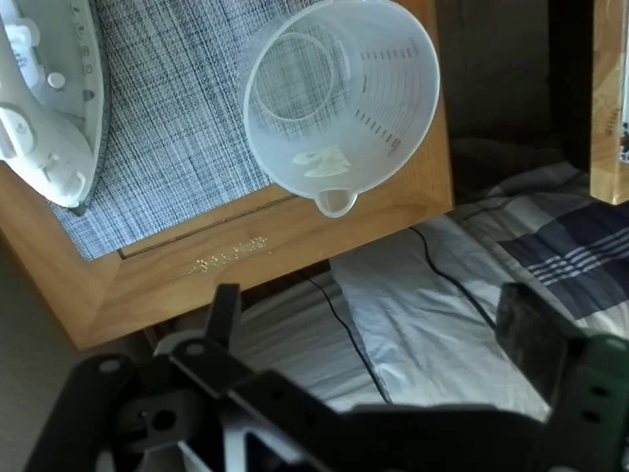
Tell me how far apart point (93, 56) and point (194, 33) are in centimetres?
8.5

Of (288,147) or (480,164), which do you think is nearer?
(288,147)

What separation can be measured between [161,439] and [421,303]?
62.7cm

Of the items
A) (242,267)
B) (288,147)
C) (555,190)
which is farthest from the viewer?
(555,190)

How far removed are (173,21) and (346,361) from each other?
505 millimetres

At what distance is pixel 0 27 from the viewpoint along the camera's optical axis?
24.2 centimetres

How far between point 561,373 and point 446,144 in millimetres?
397

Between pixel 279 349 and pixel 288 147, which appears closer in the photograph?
pixel 288 147

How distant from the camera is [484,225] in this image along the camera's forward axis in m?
0.802

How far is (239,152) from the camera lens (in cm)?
43.1

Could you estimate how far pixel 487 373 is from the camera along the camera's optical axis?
66.0 centimetres

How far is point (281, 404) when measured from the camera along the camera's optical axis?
3.48 inches

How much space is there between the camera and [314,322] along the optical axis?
2.521 ft

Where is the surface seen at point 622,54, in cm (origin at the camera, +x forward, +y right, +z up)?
(39.8, 24.1, 14.3)

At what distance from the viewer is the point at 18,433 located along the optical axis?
0.451 metres

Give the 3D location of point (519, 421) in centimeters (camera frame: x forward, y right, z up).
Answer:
(9.6, 3.9, -3.6)

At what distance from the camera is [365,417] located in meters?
0.092
